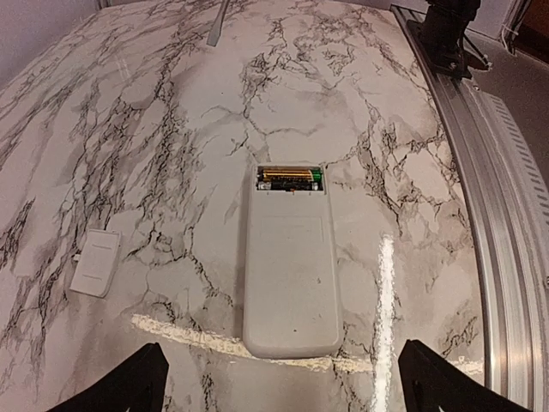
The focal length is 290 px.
Gripper pointing at the batteries at pixel x=290, y=178 with under 1 cm of offset from its axis?
[1] No
[2] Yes
1
Suppose you drive the end effector forward by 30 cm. Would you still come up short of the batteries at pixel x=290, y=178?
[1] Yes
[2] No
2
